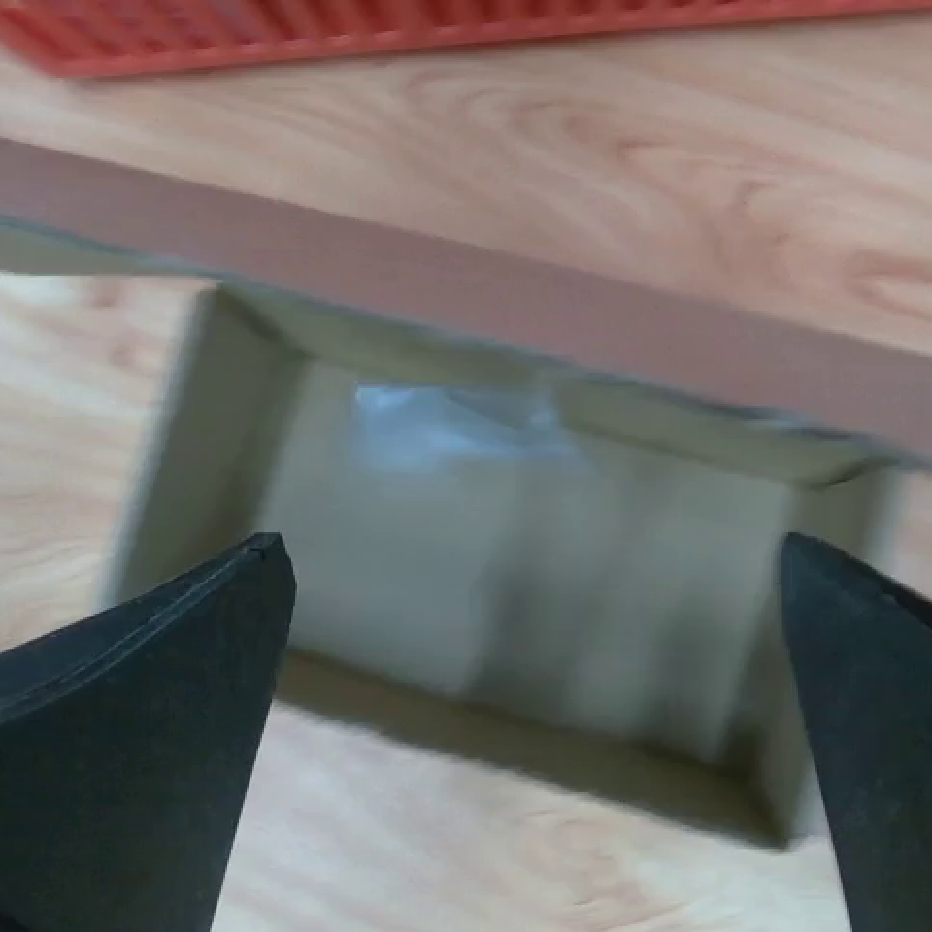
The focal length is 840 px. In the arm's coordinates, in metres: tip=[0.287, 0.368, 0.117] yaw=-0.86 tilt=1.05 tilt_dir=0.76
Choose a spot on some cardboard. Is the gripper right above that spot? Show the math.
Cardboard: pixel (538, 606)
Where the gripper would land: (547, 578)
Gap right in the picture ≈ -0.002 m
Gap up in the picture ≈ -0.009 m
Picture right, in the arm's axes = (cos(yaw), sin(yaw)) = (cos(-0.86), sin(-0.86)) = (0.652, -0.758)
Picture up, in the arm's axes = (-sin(yaw), cos(yaw)) = (0.758, 0.652)
Move = gap right * picture right + gap up * picture up = -0.002 * (0.652, -0.758) + (-0.009) * (0.758, 0.652) = (-0.008, -0.004) m
Target = tip + move = (0.287, 0.368) + (-0.008, -0.004) = (0.279, 0.364) m
Distance to move = sqrt((-0.008)^2 + (-0.004)^2) = 0.009 m
Lined up (within 0.02 m)? 0.009 < 0.02, so yes
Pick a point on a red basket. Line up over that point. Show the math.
Red basket: pixel (80, 37)
Where the gripper would land: (547, 578)
Gap right in the picture ≈ -0.137 m
Gap up in the picture ≈ 0.159 m
Picture right, in the arm's axes = (cos(yaw), sin(yaw)) = (cos(-0.86), sin(-0.86)) = (0.652, -0.758)
Picture up, in the arm's axes = (-sin(yaw), cos(yaw)) = (0.758, 0.652)
Move = gap right * picture right + gap up * picture up = -0.137 * (0.652, -0.758) + 0.159 * (0.758, 0.652) = (0.031, 0.208) m
Target = tip + move = (0.287, 0.368) + (0.031, 0.208) = (0.318, 0.576) m
Distance to move = sqrt(0.031^2 + 0.208^2) = 0.210 m
Already lined up (within 0.02 m)? 0.210 >= 0.02, so no
